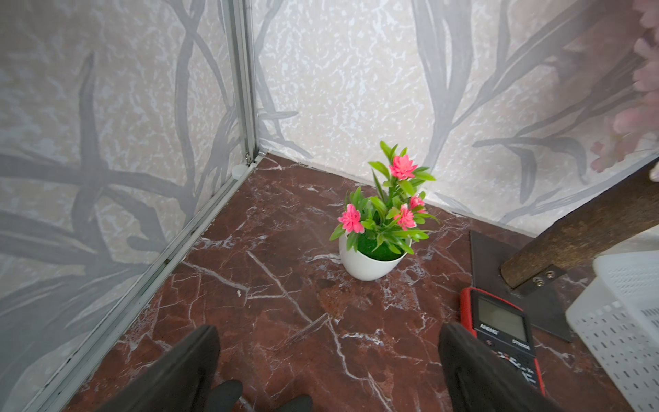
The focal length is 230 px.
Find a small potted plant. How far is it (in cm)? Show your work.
Position in the image: (376, 232)
Edge pixels: (350, 193), (422, 239)
Span in pixels = √((422 − 350)² + (239 − 193)²) = 85 px
Actual span ≈ 9.8 cm
Distance = focal length × actual span ÷ span in pixels = 230 × 9.8 ÷ 85 = 26.5 cm
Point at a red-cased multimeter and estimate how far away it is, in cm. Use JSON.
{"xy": [495, 321], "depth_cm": 31.2}
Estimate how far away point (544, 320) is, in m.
0.356
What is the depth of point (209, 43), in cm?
36.0
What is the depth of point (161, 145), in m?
0.331
